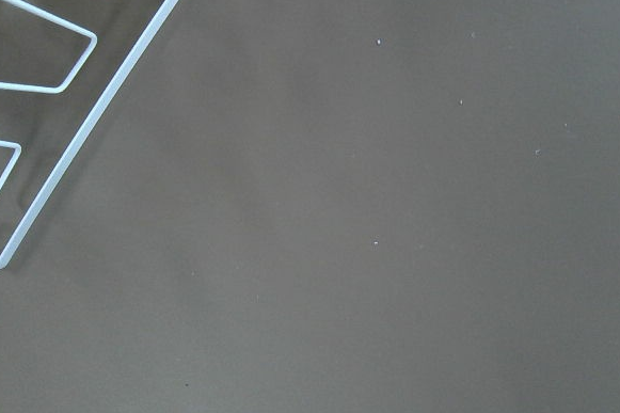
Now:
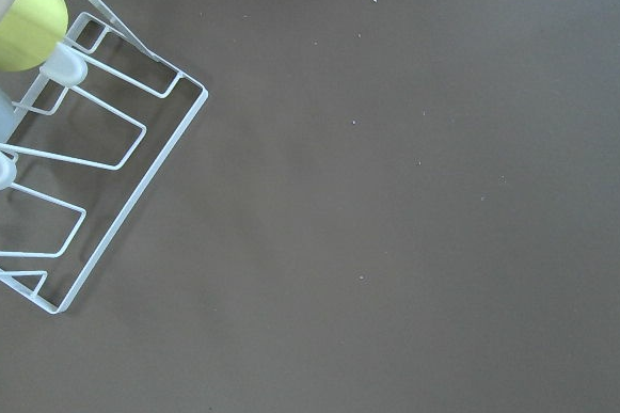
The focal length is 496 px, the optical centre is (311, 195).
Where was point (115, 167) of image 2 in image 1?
[57, 89]
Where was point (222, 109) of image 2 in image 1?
[201, 14]
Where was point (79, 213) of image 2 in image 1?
[12, 150]
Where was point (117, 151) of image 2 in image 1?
[60, 65]
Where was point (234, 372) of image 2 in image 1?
[214, 348]
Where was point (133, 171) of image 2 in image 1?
[83, 94]
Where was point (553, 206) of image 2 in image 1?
out of view
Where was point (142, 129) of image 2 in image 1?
[91, 39]
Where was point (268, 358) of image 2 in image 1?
[255, 333]
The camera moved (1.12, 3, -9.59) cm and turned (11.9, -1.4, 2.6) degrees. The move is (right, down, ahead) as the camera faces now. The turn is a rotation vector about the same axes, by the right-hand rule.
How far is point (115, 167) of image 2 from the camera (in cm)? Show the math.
Same point in image 1: (57, 89)
Lens distortion: small
Without the rotation = (57, 89) rotated by (-11.9, 1.4, -2.6) degrees = (75, 205)
Disparity in x = 75 - 115 = -40 px
Pixels from centre = 75 - 311 = -236 px
Depth = (focal length * move right - pixels from centre * move ahead) / disparity = (496 * 1.12 - (-236) * (-9.59)) / (-40) = (555.52 - 2263.24) / (-40) = -1707.72 / (-40) = 42.7 cm
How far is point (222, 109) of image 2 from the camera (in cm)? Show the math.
Same point in image 1: (201, 14)
Lens distortion: small
Without the rotation = (201, 14) rotated by (-11.9, 1.4, -2.6) degrees = (213, 129)
Disparity in y = 129 - 109 = 20 px
Pixels from centre = 129 - 195 = -66 px
Depth = (focal length * move down - pixels from centre * move ahead) / disparity = (496 * 3 - (-66) * (-9.59)) / 20 = (1488 - 632.94) / 20 = 855.06 / 20 = 42.8 cm
